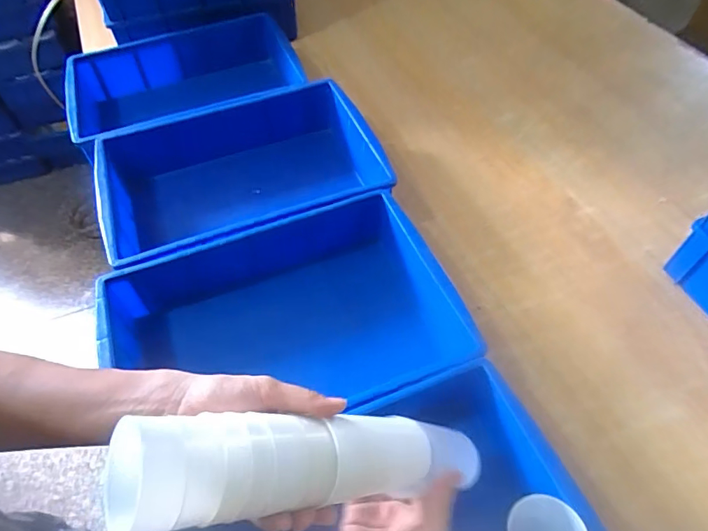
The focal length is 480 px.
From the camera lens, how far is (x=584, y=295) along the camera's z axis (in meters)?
0.678

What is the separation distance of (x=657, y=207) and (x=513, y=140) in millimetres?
243

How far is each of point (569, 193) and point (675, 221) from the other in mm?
150

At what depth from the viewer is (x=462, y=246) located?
2.346 feet

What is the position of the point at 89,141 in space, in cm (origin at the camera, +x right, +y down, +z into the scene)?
(-41.0, -19.3, 71.4)

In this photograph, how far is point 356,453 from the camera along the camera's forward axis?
34.4 cm

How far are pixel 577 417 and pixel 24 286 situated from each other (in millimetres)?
1638

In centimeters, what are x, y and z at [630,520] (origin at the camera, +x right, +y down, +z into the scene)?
(28.5, 26.4, 51.3)

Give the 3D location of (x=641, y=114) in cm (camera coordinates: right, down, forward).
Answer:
(50.6, -26.8, 86.9)

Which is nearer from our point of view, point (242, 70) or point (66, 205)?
point (242, 70)

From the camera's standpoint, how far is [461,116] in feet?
2.821

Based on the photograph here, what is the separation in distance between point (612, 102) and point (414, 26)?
0.408m

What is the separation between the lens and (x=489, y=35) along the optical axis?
1013mm

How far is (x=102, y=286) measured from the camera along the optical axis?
1.834ft

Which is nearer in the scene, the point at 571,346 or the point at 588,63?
the point at 571,346

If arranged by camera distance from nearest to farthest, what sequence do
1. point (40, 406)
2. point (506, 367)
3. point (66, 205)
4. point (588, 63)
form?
point (40, 406) < point (506, 367) < point (588, 63) < point (66, 205)

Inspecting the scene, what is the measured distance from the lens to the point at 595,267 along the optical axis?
0.709 m

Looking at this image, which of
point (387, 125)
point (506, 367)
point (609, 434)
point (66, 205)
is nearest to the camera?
point (609, 434)

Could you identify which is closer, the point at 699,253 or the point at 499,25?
the point at 699,253

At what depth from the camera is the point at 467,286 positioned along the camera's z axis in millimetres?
682

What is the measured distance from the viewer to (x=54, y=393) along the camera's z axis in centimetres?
32.9

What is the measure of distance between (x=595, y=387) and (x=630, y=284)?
0.178 m

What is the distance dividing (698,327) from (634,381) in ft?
0.410
